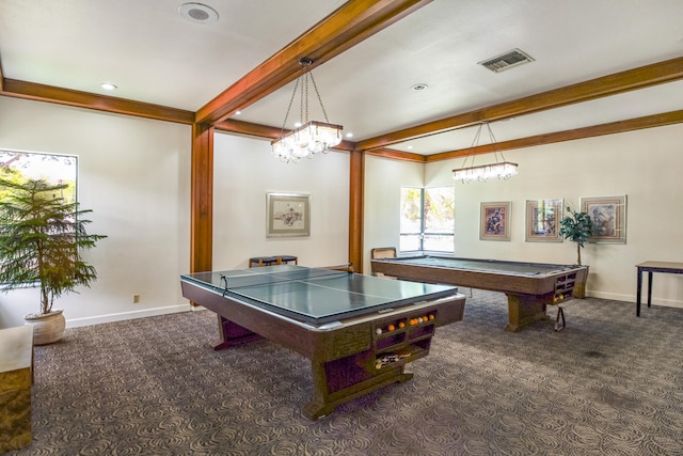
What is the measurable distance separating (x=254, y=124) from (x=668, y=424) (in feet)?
20.3

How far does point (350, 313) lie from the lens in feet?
7.47

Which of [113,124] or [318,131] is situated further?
[113,124]

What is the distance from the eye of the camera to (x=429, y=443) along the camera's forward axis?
88.4 inches

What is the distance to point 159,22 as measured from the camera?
305 centimetres

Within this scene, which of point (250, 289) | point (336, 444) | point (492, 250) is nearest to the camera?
point (336, 444)

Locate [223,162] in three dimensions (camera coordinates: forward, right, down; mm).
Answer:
(6070, -1977, -1092)

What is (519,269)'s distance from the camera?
16.2 feet

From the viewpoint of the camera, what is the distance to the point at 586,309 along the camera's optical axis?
5734 mm

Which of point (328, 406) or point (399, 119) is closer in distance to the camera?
point (328, 406)

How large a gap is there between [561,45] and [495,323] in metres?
3.43

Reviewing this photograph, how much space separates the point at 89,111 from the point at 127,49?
185cm

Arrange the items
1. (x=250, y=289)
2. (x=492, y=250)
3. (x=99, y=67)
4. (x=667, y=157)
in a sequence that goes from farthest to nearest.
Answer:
(x=492, y=250), (x=667, y=157), (x=99, y=67), (x=250, y=289)

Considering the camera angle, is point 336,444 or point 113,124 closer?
point 336,444

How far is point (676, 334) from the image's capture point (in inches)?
174

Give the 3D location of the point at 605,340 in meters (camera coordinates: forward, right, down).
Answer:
(4.24, 3.09, 1.31)

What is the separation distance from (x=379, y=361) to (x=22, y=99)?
17.2 ft

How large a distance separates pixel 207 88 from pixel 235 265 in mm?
2911

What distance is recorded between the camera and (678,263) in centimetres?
564

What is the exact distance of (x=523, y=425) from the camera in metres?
2.45

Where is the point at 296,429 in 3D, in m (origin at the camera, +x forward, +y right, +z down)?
(2.39, -0.30, 1.33)

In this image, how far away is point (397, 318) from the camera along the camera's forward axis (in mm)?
2457

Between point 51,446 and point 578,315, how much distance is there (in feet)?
20.1
